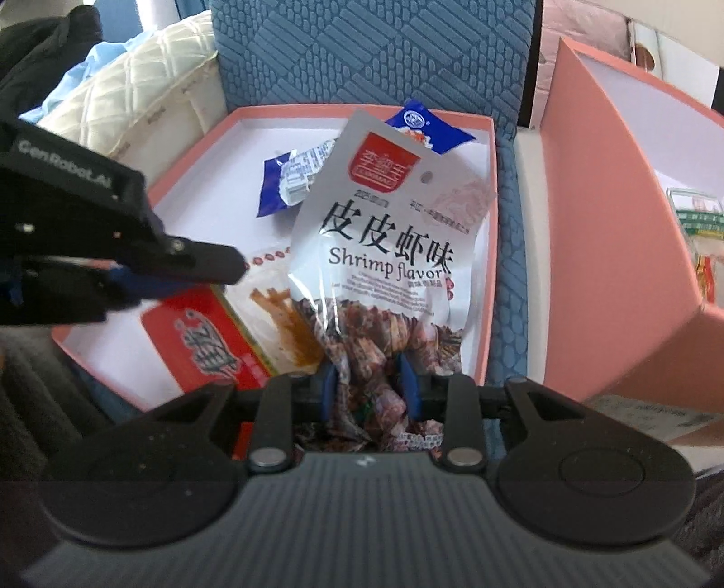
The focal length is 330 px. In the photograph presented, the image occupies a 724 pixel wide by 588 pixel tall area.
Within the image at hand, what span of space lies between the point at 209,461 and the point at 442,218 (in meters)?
0.137

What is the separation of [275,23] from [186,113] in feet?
0.464

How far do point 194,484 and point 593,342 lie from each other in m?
0.151

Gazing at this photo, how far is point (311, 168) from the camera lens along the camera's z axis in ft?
0.882

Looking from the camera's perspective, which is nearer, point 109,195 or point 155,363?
point 109,195

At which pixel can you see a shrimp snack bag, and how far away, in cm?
[389,253], 14.6 cm

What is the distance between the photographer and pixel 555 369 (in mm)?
157

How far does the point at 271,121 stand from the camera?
1.213 feet

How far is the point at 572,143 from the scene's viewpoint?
0.194m

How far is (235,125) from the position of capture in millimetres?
372

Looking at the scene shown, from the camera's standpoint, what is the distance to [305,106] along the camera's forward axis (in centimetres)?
35.0

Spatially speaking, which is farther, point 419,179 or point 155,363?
point 155,363

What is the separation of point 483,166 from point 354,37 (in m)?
0.192

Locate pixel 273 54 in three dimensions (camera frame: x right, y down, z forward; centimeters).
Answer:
(-10.5, -25.9, 31.1)

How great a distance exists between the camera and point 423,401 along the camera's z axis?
0.292ft

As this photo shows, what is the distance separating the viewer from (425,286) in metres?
0.149

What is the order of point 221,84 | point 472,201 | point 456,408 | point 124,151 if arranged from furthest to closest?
point 221,84 > point 124,151 > point 472,201 > point 456,408

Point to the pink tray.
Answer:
(491, 281)

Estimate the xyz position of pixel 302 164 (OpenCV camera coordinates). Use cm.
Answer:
(-5.5, -10.2, 28.1)
